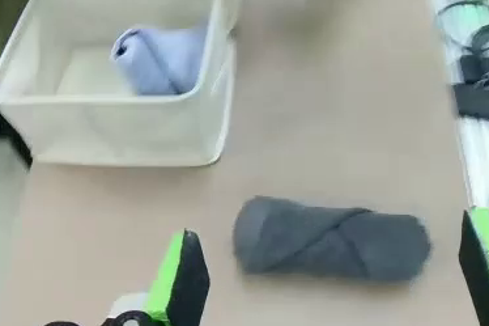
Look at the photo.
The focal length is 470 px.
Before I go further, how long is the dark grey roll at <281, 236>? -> Roughly 0.206 m.
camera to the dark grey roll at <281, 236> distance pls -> Roughly 0.471 m.
